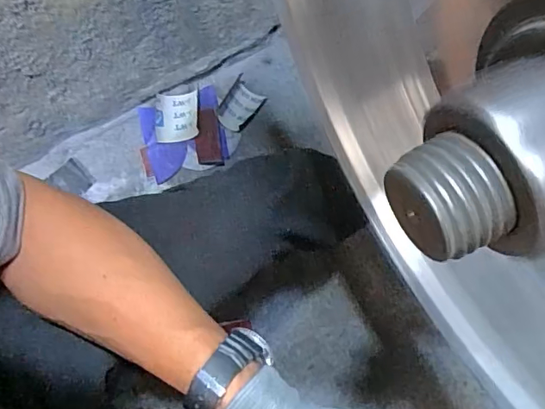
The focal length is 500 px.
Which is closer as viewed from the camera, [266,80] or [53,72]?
[53,72]

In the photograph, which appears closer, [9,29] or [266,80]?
[9,29]

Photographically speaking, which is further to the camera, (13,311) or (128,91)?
(128,91)

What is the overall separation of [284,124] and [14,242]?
627 millimetres

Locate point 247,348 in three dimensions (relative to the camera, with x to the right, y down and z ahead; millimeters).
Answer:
(-17, 98, 341)

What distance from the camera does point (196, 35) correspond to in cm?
83.1

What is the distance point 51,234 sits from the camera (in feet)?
1.135

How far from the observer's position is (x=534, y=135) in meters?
0.137

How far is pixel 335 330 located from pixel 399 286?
126mm

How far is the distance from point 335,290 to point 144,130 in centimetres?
43.4

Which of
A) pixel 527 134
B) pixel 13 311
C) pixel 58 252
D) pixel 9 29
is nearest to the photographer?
pixel 527 134

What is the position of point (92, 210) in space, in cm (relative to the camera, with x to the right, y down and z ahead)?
(-13.5, 0.4, 37.3)

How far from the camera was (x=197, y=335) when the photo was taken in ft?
1.091

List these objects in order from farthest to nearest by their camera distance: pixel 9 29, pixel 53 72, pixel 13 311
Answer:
pixel 53 72 > pixel 9 29 > pixel 13 311

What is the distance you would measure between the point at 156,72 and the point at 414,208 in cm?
77.0

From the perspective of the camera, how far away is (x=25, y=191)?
0.354 meters

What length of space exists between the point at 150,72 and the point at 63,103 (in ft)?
0.489

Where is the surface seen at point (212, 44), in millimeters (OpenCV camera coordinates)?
(-104, -279, 868)

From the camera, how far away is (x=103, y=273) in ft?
1.124

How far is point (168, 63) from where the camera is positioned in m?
0.850

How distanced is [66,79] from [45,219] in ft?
1.559

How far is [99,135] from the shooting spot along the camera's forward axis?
0.879 m

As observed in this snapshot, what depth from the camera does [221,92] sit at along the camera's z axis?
92.4 centimetres
